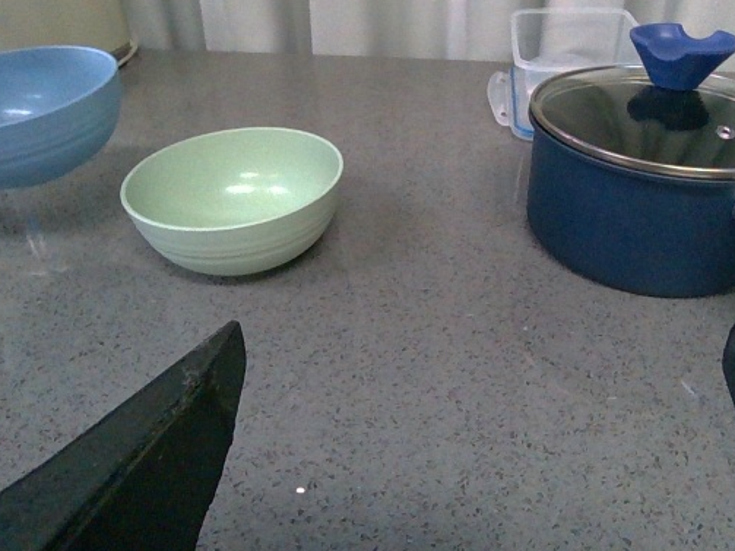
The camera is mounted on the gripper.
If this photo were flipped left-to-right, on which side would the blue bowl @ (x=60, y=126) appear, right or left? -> right
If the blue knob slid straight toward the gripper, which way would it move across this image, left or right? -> left
